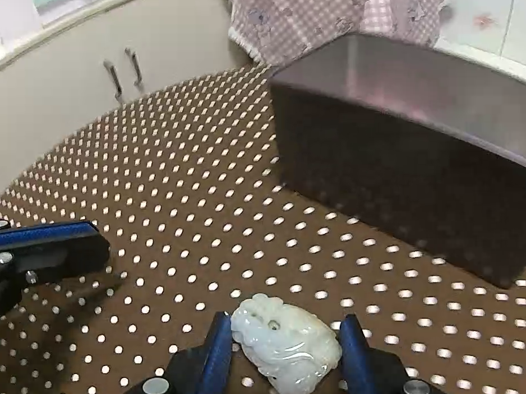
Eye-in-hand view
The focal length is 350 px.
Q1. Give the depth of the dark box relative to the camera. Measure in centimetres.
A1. 14.1 cm.

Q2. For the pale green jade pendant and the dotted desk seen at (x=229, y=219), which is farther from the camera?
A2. The dotted desk.

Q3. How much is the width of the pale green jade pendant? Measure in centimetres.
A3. 2.8 cm.

